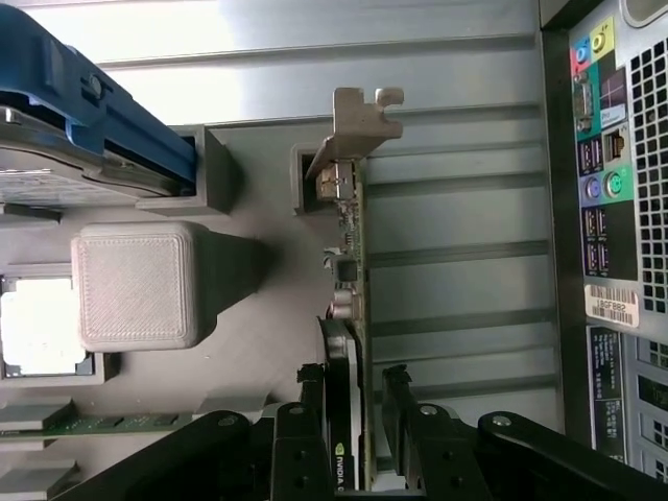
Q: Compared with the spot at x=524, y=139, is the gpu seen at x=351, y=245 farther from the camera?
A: No.
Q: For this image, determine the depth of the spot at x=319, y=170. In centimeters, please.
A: I'd estimate 17.1 cm.
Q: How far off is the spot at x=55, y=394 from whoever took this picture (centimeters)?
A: 22.6 cm from the camera.
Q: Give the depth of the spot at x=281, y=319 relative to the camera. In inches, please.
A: The spot at x=281, y=319 sits about 9.1 in away.
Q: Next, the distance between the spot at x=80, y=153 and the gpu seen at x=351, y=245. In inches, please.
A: Somewhere around 3.6 in.
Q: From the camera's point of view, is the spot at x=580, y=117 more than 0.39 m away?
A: No.
